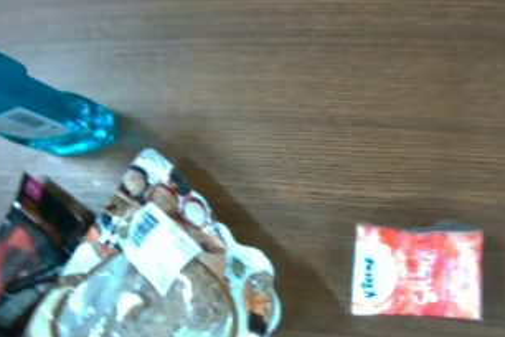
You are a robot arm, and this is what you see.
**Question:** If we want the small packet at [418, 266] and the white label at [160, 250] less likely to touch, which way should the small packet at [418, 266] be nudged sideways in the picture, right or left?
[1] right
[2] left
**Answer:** 1

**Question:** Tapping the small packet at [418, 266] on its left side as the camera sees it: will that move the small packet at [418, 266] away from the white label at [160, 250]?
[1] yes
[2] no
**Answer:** 1

